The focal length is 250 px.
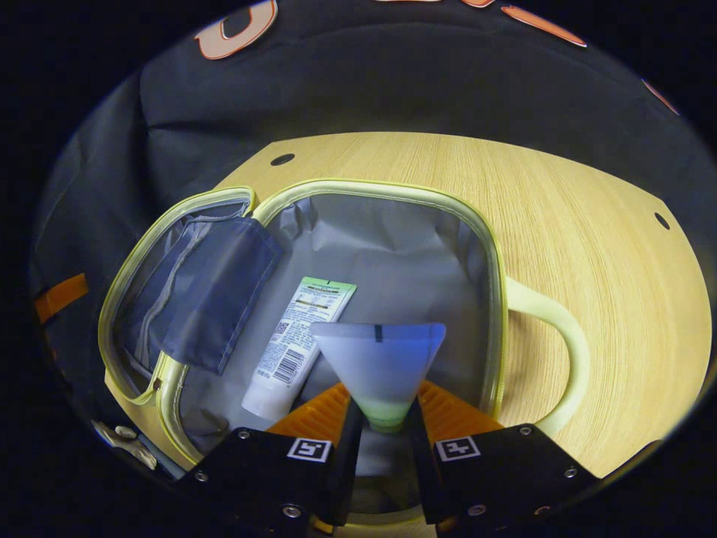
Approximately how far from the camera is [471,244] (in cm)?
17.9

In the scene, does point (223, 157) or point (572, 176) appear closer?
point (572, 176)

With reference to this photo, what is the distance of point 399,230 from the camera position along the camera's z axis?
8.92 inches

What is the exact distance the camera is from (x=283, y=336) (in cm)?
18.3

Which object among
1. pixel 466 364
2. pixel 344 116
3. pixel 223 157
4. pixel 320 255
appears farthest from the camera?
pixel 223 157

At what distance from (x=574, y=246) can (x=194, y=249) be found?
47.5 centimetres

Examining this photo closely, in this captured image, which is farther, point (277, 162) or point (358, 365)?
point (277, 162)

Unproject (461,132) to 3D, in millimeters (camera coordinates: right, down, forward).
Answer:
(197, -313, 377)

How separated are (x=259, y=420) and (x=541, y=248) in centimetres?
34.5

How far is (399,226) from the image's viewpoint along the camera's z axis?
0.729 feet

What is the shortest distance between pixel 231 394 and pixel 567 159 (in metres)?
0.691

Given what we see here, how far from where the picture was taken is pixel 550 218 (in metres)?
0.239

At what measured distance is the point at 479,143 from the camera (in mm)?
367

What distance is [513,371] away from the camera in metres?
0.154

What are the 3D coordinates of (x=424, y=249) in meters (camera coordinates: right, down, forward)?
(0.062, -0.021, 0.223)

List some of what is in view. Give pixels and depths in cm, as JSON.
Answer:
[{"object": "white tube", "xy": [296, 337], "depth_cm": 18.2}, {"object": "pale blue-green tube", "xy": [378, 359], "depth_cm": 7.8}]

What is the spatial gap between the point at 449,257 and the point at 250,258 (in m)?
0.179

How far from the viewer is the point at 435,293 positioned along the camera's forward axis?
0.198 metres
